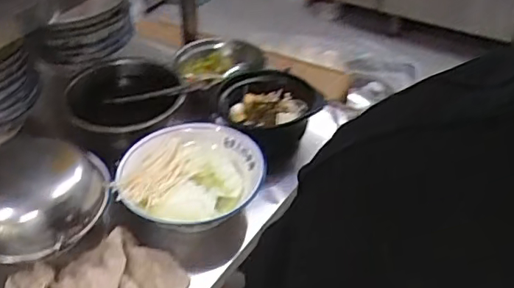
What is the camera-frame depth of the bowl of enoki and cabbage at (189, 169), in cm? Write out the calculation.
Edge pixels: (115, 174), (265, 174)
Actual size parallel to the image plane ≈ 23.6 cm
Size in the image = 265 - 115 = 150 px
Focal length ≈ 540 px
Distance from the camera = focal length × actual size / size in the image = 540 × 23.6 / 150 = 85.0 cm
